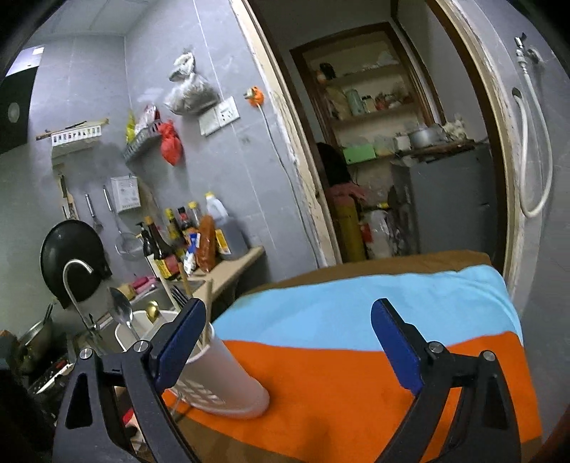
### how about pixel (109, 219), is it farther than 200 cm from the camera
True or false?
false

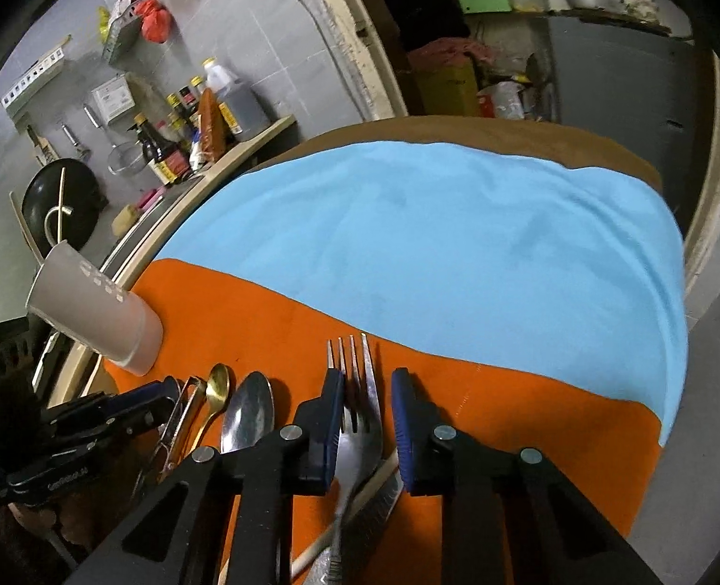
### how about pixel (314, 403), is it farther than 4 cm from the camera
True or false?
true

